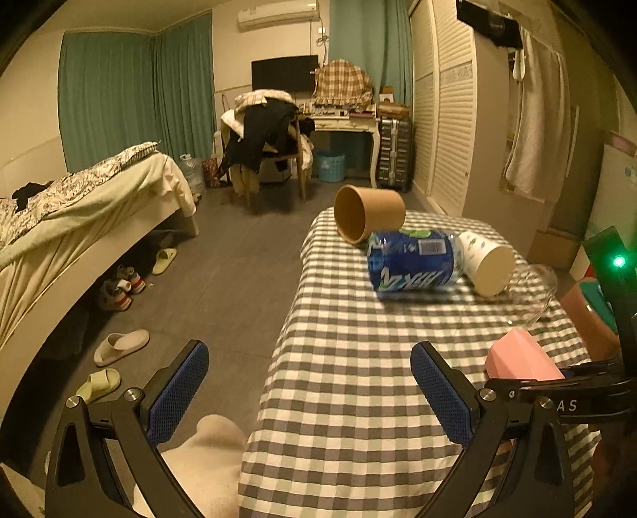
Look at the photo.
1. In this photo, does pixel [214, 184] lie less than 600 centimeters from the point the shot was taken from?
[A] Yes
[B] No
A
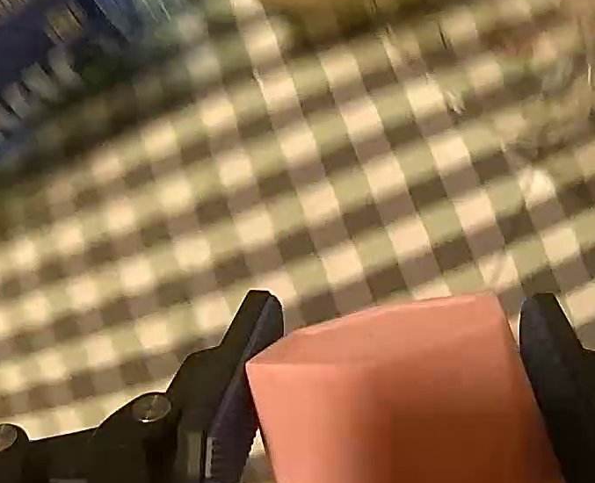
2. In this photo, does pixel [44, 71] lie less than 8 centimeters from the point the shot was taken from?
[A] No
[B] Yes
A
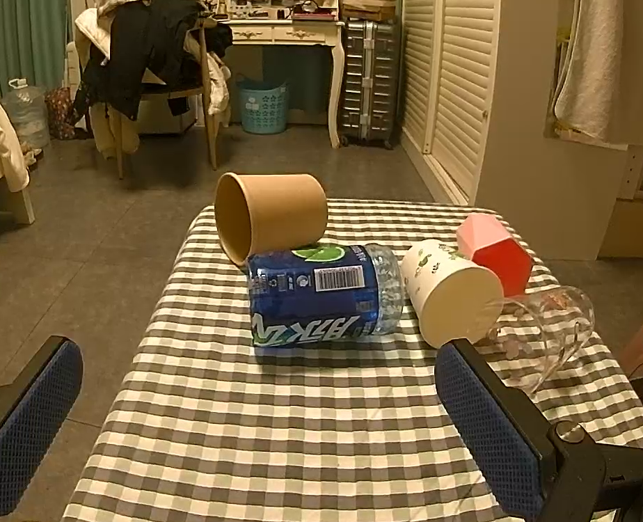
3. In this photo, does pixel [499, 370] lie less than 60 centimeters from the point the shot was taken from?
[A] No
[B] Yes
B
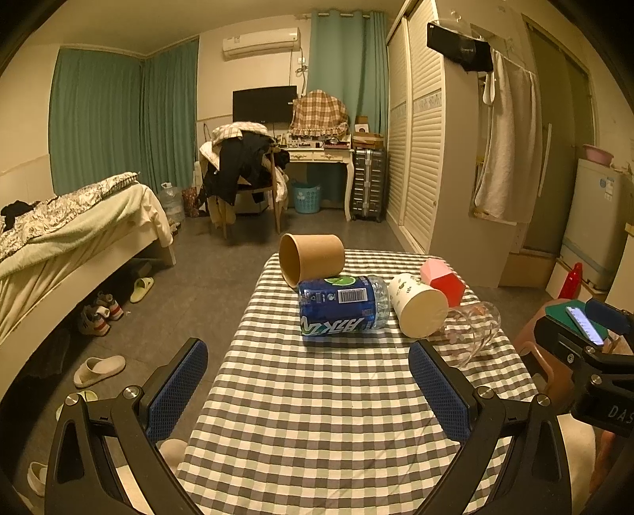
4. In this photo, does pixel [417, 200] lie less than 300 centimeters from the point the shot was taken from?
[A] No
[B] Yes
B
